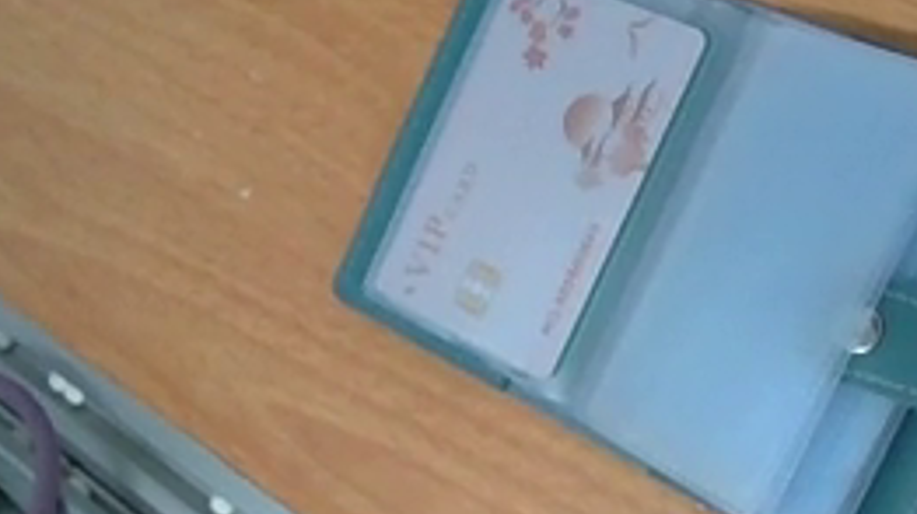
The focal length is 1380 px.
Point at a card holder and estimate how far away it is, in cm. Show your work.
Location: (652, 197)
Edges: (631, 451), (818, 29)
Size in the image = sqrt((818 - 631)**2 + (451 - 29)**2) = 462 px
Physical size ~ 9.5 cm
Distance from the camera = focal length * physical size / size in the image = 1380 * 9.5 / 462 = 28.4 cm
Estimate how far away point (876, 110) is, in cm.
26.9
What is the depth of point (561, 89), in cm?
31.6
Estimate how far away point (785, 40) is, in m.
0.29
